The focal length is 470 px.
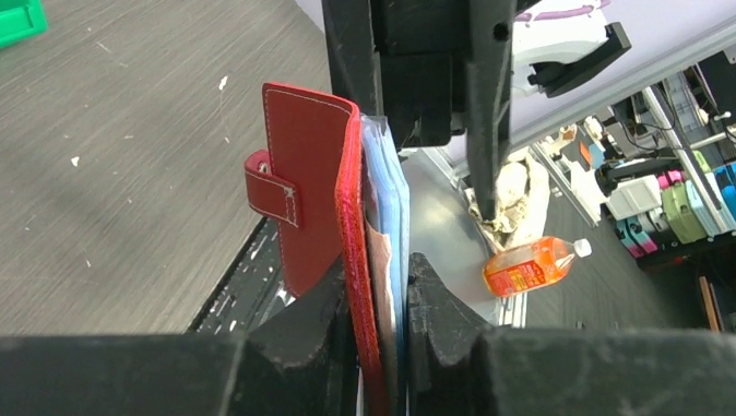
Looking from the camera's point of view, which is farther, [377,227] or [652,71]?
[652,71]

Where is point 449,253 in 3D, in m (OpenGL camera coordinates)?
(0.156, -0.087, -0.899)

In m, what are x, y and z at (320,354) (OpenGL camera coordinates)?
(-0.007, -0.020, -0.067)

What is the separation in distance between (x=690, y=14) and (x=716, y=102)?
26.0 cm

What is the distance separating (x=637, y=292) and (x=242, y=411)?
559.6 centimetres

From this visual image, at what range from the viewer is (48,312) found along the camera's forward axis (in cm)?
41.9

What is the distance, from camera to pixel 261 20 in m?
0.763

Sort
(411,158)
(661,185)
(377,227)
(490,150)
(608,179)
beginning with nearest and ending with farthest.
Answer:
(377,227) → (490,150) → (411,158) → (608,179) → (661,185)

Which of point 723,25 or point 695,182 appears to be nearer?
point 723,25

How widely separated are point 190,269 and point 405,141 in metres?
0.360

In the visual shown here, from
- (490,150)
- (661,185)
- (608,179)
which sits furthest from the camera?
(661,185)

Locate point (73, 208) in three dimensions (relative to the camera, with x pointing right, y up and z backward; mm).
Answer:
(-284, 0, -464)

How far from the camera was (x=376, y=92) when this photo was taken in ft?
0.686

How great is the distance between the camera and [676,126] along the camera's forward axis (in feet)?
3.099

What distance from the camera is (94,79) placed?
0.526 metres

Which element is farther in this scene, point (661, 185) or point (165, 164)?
point (661, 185)

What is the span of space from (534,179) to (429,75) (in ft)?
2.961

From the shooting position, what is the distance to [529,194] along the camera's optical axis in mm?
1043

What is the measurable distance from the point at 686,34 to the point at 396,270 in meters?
0.850

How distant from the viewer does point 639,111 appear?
3.230ft

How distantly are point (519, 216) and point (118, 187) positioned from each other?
0.796m

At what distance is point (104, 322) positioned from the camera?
0.447 m

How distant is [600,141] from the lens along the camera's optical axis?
137.6cm
